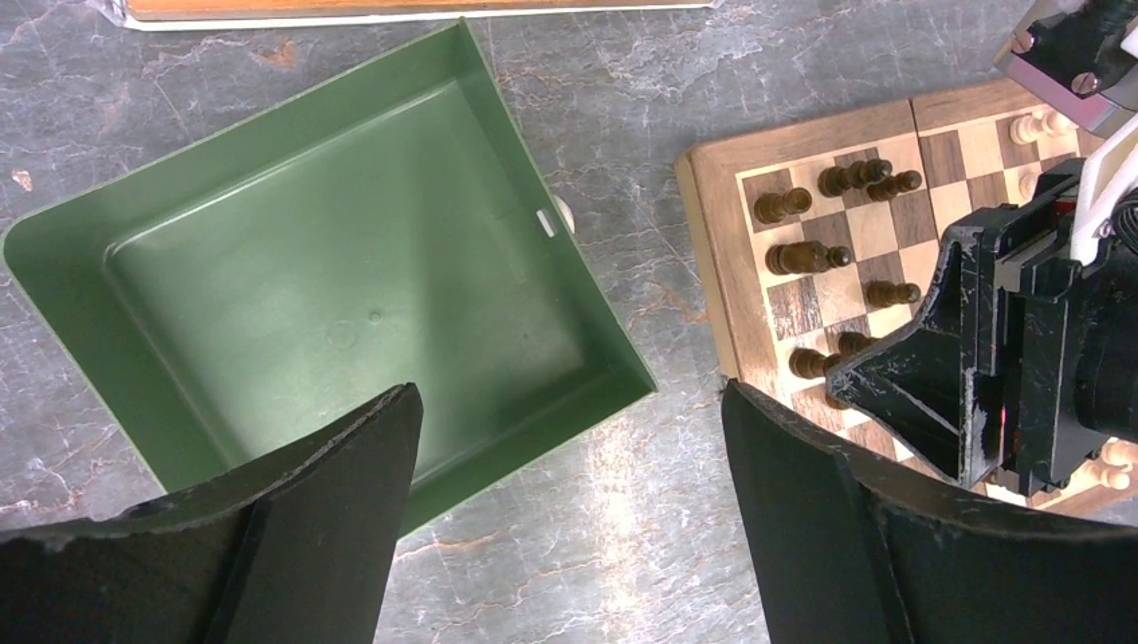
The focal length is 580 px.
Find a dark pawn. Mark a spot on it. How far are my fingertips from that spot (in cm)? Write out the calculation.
Where the fingertips would meet: pixel (571, 396), depth ≈ 14.9 cm
Dark pawn: pixel (776, 207), depth ≈ 30.9 cm
Ahead = object depth − fingertip depth = 30.9 − 14.9 = 16.0 cm
Right of the fingertips ≈ 10.8 cm
Down from the fingertips ≈ -8.1 cm
Distance = √(ahead² + right² + down²) = √(16.0² + 10.8² + (-8.1)²) = 20.9 cm
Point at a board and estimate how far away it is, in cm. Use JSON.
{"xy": [938, 133], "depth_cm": 34.1}
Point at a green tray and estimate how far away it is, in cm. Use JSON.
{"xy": [325, 260], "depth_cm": 28.9}
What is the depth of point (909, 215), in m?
0.339
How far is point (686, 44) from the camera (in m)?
0.331
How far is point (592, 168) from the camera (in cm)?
32.0
